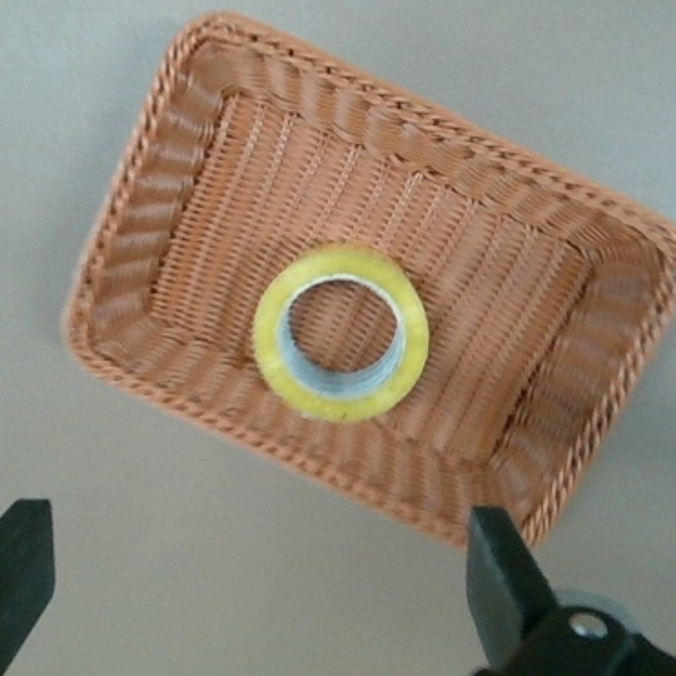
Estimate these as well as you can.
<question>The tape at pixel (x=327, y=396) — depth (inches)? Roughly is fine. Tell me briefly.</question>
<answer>Estimated at 18 in.</answer>
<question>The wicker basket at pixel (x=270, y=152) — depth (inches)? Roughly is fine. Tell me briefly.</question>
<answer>Estimated at 19 in.</answer>
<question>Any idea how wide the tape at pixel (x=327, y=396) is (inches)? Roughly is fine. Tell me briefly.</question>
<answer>4 in, roughly.</answer>
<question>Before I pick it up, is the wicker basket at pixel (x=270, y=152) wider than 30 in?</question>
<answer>Nope</answer>
